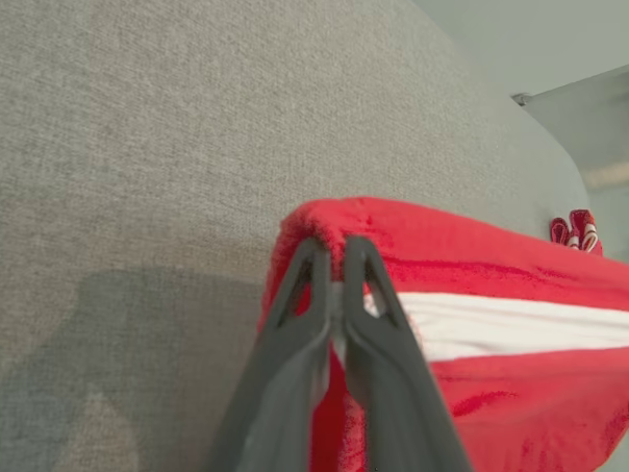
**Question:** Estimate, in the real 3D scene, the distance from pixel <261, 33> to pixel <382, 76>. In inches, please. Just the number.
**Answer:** 3.9

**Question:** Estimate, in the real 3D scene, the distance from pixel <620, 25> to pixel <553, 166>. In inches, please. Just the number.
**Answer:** 13.9

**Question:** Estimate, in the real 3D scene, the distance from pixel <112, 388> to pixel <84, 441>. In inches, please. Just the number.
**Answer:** 0.6

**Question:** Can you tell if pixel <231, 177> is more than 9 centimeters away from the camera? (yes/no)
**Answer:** yes

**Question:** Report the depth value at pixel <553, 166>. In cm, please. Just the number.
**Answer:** 55.9

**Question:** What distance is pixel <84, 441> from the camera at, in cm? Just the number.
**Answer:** 14.6

